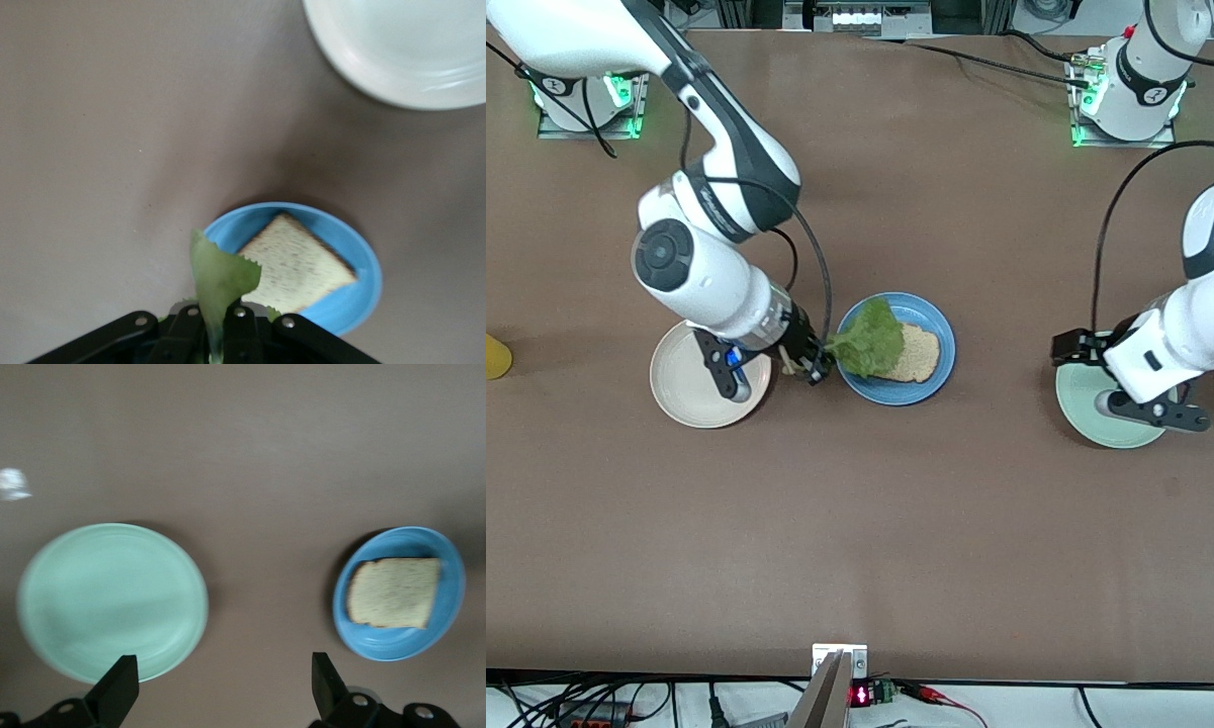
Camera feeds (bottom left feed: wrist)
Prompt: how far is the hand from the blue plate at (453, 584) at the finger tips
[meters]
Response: 0.401 m

